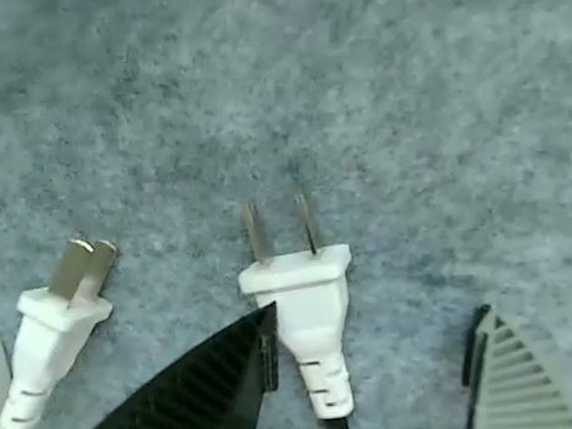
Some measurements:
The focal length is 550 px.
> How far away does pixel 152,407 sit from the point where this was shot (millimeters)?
94
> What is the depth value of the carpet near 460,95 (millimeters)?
137
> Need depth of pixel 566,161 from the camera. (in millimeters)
133
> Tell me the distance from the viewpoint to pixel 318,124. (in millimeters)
147
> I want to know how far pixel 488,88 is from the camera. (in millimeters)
135
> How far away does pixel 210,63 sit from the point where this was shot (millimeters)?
152
